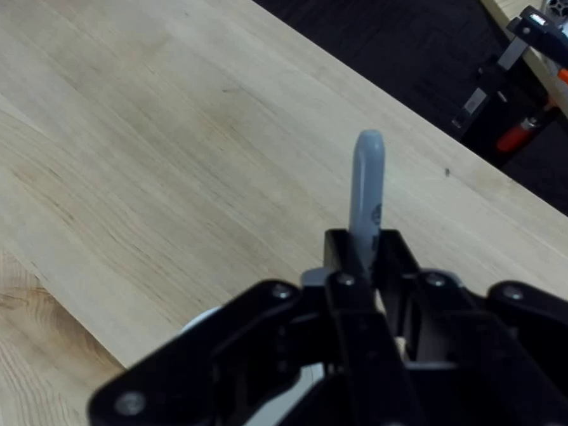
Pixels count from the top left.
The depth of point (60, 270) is 34 centimeters.
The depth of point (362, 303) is 12 centimeters.
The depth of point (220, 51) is 38 centimeters.
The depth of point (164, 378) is 9 centimeters.
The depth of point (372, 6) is 145 centimeters.
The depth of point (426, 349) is 12 centimeters.
